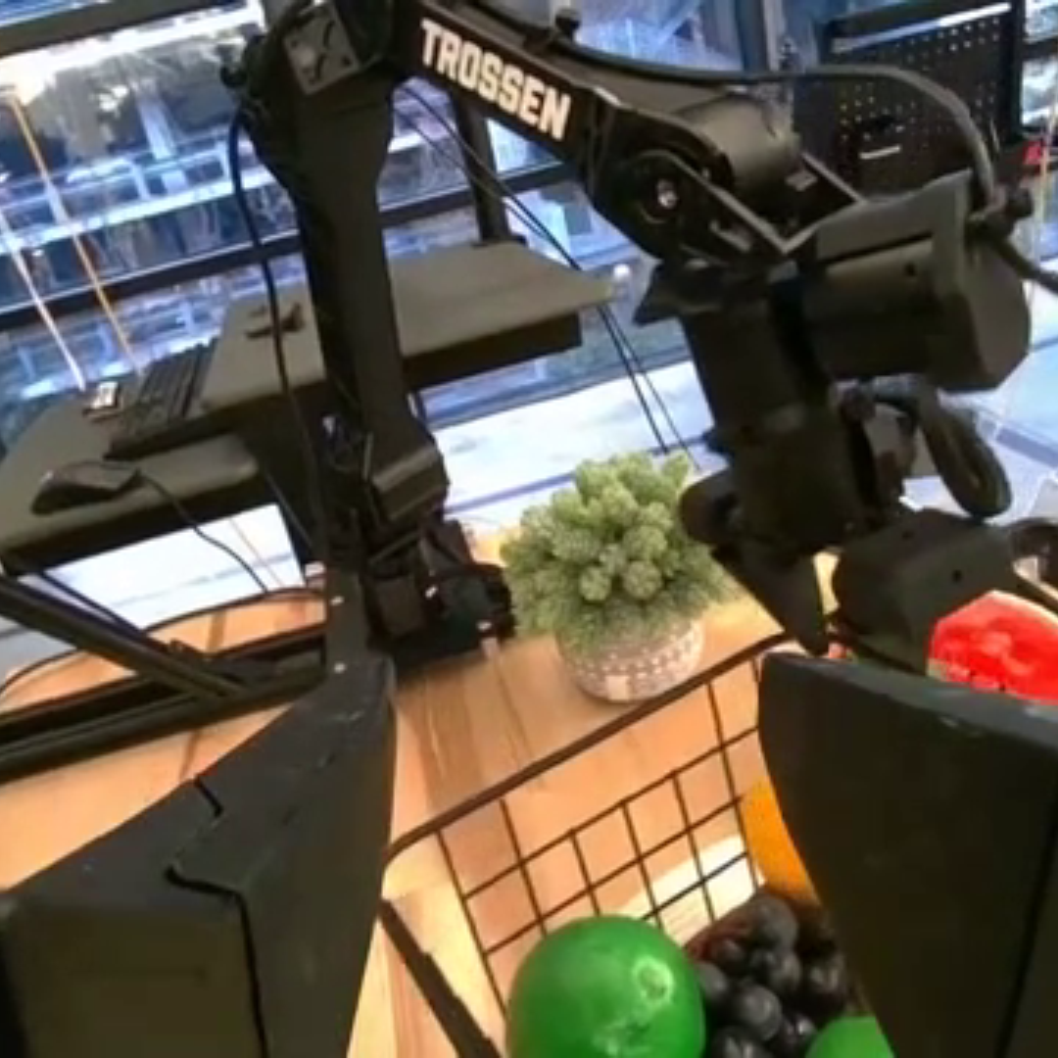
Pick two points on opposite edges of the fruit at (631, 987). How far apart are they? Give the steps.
Physical span ≈ 6.3 cm
Edges: (512, 987), (697, 987)
Apparent span = 697 − 512 = 185 px
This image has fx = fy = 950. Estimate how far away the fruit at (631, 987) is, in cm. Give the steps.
Depth = focal length × physical span / apparent span = 950 × 6.3 / 185 = 32.4 cm
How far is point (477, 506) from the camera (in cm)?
316.6
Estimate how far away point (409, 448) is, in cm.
64.0
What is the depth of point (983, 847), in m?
0.066
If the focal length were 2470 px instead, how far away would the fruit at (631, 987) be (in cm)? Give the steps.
Depth = focal length × physical span / apparent span = 2470 × 6.3 / 185 = 84.1 cm
